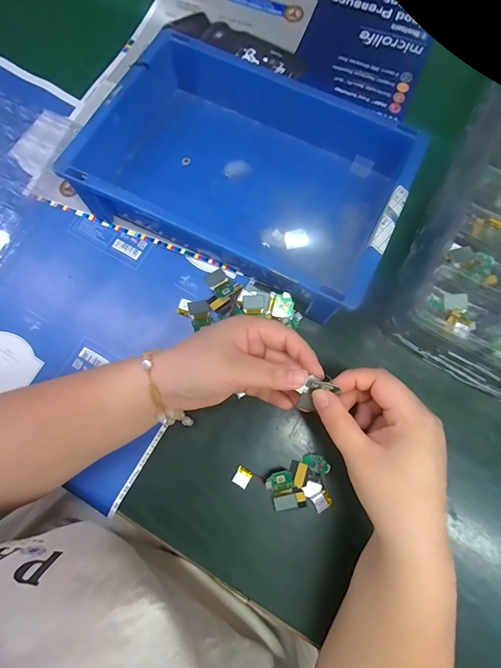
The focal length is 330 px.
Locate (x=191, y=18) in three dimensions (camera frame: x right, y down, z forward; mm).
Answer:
(-82, -441, 461)

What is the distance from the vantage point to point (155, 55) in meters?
0.351

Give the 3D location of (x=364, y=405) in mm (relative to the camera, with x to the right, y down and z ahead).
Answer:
(94, 59, 273)

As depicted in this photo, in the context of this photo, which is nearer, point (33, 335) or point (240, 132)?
point (33, 335)

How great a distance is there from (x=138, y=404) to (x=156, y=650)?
14.9 centimetres

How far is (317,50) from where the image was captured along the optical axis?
444 mm

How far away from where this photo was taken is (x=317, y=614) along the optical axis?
10.98 inches

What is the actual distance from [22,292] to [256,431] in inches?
11.30

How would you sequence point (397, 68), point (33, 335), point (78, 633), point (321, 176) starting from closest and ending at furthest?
point (78, 633) < point (33, 335) < point (321, 176) < point (397, 68)

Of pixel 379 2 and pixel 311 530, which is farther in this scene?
pixel 379 2

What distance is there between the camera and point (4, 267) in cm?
35.3

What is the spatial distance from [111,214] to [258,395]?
0.819ft

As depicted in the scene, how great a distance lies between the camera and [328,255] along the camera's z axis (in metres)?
0.346

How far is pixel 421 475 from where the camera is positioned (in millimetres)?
215

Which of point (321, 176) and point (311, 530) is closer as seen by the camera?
point (311, 530)

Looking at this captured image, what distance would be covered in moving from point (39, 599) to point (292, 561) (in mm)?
198

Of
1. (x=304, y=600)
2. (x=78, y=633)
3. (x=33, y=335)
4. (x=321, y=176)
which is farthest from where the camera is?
(x=321, y=176)

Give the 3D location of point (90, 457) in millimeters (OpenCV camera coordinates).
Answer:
(-134, 103, 275)

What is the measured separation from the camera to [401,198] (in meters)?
0.307

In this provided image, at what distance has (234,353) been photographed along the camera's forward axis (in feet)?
0.798

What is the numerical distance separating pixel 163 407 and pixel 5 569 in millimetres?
132

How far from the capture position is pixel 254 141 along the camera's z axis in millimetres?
388

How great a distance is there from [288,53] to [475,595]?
2.132 ft
